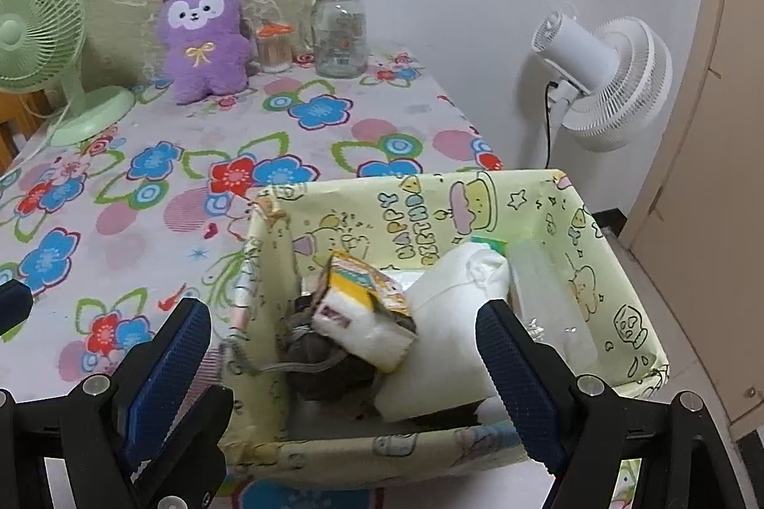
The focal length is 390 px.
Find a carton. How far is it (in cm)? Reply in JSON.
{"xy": [365, 305], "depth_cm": 17.5}
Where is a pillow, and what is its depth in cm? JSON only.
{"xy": [447, 337], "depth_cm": 17.1}
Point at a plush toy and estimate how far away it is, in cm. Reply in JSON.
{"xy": [202, 44], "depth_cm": 52.9}
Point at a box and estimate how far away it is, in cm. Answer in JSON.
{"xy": [626, 324], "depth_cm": 15.2}
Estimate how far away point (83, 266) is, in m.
0.323
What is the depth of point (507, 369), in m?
0.086
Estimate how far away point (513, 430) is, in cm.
11.7
